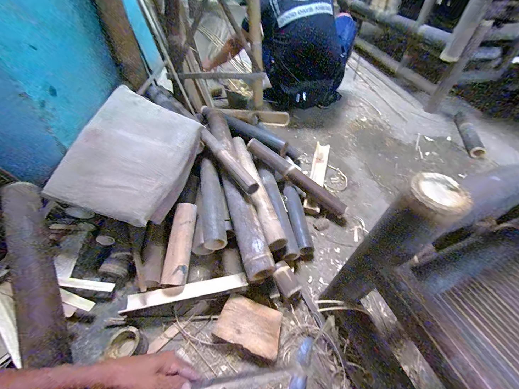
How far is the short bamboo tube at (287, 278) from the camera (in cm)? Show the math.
Endpoints: (277, 262), (295, 299)
Physical size ≈ 12.7 cm
Size in the image = √((295 - 277)² + (299 - 262)²) = 41 px
Focal length ≈ 220 px
Depth = focal length · physical size / size in the image = 220 · 12.7 / 41 = 68.1 cm
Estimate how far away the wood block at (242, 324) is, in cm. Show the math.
Endpoints: (214, 324), (278, 352)
Physical size ≈ 18.8 cm
Size in the image = √((278 - 214)² + (352 - 324)²) = 70 px
Depth = focal length · physical size / size in the image = 220 · 18.8 / 70 = 59.1 cm
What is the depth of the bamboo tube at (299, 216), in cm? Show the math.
Endpoints: (288, 182), (308, 257)
Physical size ≈ 29.7 cm
Size in the image = √((308 - 288)² + (257 - 182)²) = 78 px
Depth = focal length · physical size / size in the image = 220 · 29.7 / 78 = 83.8 cm
